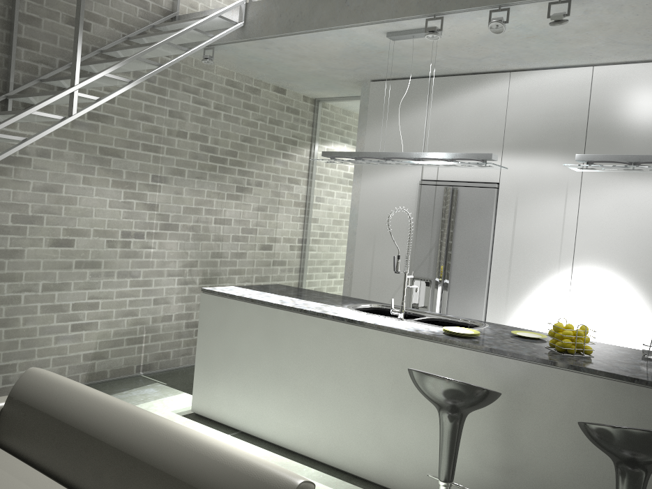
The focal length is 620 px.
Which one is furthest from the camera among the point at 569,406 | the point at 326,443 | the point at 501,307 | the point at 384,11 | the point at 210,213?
the point at 210,213

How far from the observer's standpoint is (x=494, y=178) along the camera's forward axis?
5334mm

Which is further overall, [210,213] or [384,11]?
[210,213]

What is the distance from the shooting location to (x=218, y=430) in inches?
176

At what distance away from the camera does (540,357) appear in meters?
3.21

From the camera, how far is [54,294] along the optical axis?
16.3ft

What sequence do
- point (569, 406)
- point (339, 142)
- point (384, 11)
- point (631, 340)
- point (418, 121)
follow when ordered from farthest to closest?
point (339, 142), point (418, 121), point (631, 340), point (384, 11), point (569, 406)

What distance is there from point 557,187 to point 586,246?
53 cm

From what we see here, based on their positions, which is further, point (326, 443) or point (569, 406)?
point (326, 443)

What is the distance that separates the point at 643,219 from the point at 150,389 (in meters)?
4.20

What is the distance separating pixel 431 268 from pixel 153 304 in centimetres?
260

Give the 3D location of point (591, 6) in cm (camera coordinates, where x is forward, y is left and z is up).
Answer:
(368, -159, 142)

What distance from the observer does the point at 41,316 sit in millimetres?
4897

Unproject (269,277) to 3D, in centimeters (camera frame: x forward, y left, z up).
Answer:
(702, 64, -37)

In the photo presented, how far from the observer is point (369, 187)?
20.0ft

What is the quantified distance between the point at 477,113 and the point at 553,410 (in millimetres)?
3041

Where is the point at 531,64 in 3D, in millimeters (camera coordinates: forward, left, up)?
(5046, -1684, 1473)

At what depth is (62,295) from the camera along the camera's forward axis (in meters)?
5.02

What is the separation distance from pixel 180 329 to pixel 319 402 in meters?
2.44

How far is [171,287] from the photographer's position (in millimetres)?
5911

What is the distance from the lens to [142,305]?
18.6ft

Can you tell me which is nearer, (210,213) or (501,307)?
(501,307)

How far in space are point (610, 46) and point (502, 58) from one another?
2.75 ft
